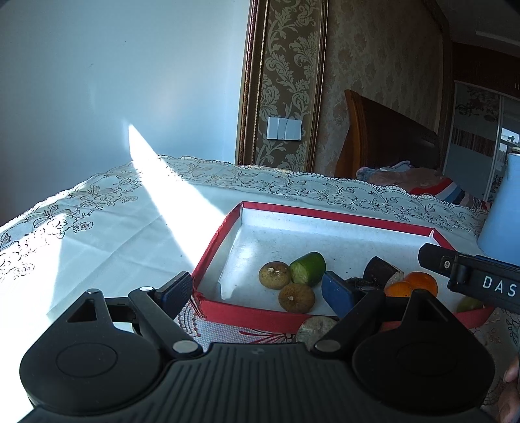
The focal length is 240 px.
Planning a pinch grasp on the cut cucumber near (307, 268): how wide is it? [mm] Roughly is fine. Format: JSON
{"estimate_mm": 37}

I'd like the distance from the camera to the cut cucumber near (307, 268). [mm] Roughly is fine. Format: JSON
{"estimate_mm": 219}

